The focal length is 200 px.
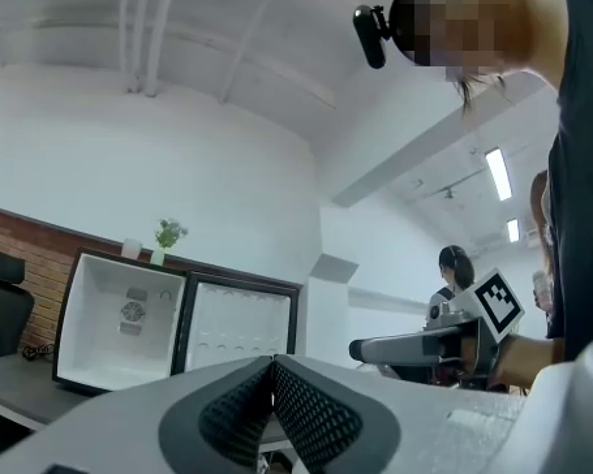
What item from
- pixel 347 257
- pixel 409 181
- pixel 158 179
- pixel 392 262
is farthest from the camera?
pixel 409 181

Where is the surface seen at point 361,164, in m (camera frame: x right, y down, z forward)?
(0.533, -0.590, 1.552)

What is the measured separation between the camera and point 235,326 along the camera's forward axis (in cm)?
60.9

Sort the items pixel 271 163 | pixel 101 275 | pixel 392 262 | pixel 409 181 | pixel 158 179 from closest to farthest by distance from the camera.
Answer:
pixel 101 275, pixel 158 179, pixel 271 163, pixel 392 262, pixel 409 181

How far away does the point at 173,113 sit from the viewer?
1458mm

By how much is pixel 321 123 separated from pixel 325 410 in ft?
8.307

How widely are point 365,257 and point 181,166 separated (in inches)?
73.75

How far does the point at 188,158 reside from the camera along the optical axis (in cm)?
138.7

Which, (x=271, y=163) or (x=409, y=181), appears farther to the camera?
(x=409, y=181)

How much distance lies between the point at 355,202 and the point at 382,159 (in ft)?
1.616

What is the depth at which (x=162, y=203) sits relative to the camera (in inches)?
45.53

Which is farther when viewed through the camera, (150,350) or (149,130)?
(149,130)

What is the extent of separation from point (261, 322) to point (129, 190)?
48.97 inches

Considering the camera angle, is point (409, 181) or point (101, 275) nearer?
point (101, 275)

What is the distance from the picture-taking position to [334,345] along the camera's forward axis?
1383mm

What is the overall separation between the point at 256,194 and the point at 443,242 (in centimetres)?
414.4

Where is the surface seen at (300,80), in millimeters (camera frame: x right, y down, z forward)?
(75, -1642, 1788)

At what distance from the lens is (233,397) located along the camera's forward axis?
6.0 centimetres

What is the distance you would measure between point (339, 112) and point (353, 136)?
1.622 ft

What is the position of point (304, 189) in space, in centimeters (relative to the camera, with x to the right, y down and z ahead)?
(8.2, -47.9, 196.9)

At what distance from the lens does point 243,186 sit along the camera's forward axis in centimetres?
157.4

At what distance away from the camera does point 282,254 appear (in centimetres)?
153.9

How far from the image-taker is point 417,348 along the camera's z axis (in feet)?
0.539
